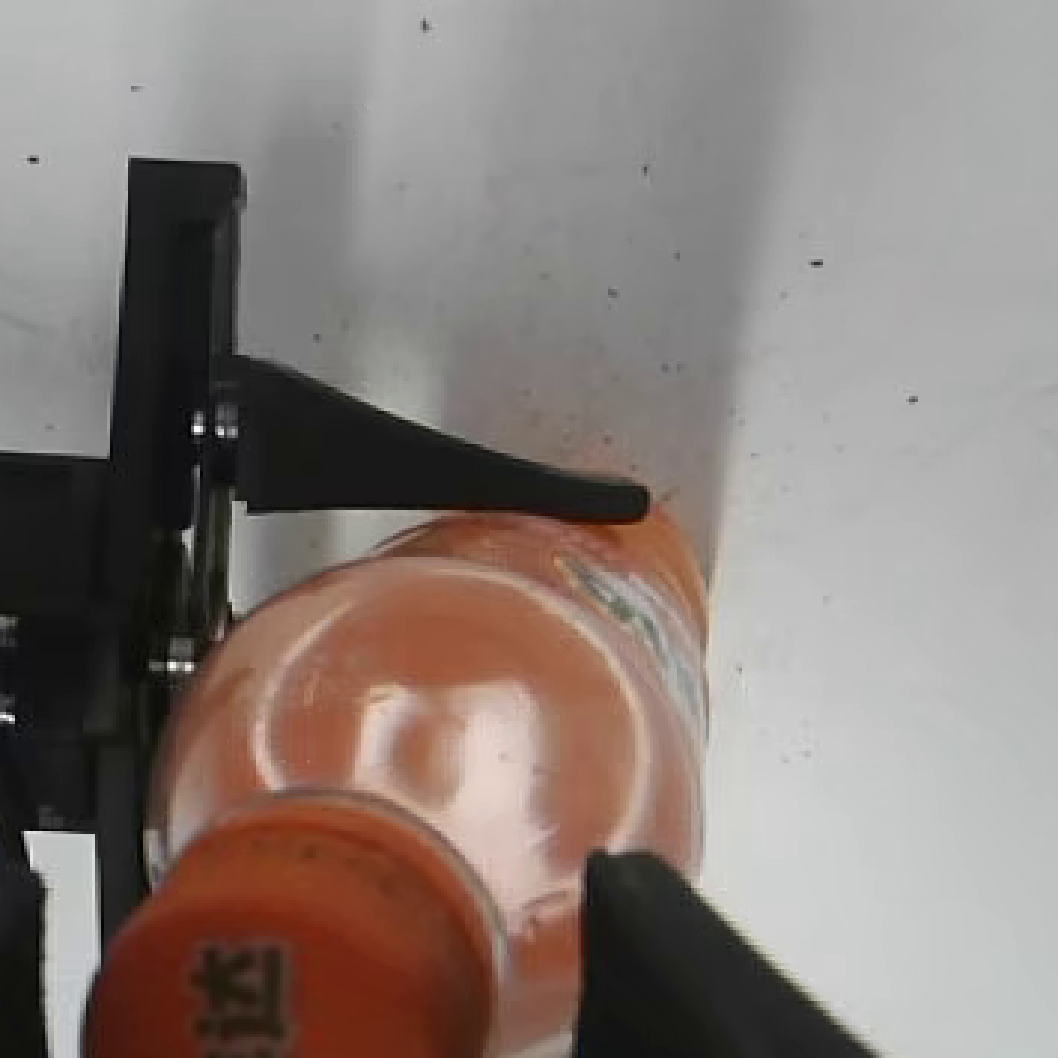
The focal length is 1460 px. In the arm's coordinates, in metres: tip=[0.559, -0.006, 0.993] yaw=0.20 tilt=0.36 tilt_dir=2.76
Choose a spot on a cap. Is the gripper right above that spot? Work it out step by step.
Cap: pixel (308, 1026)
Spot straight below the gripper: (314, 968)
Error right in the picture: about 0.005 m
Error up in the picture: about 0.005 m (measured parallel to the ground, though from here the point appears below the landing spot)
Picture right, in the arm's axes = (cos(yaw), sin(yaw)) = (cos(0.20), sin(0.20)) = (0.980, 0.199)
Picture up, in the arm's axes = (-sin(yaw), cos(yaw)) = (-0.199, 0.980)
Move = error right * picture right + error up * picture up = 0.005 * (0.980, 0.199) + 0.005 * (-0.199, 0.980) = (0.004, 0.006) m
Goal = tip + move = (0.559, -0.006) + (0.004, 0.006) = (0.563, 0.000) m
Length of the move = sqrt(0.004^2 + 0.006^2) = 0.007 m
Lined up (within 0.02 m)? 0.007 < 0.02, so yes
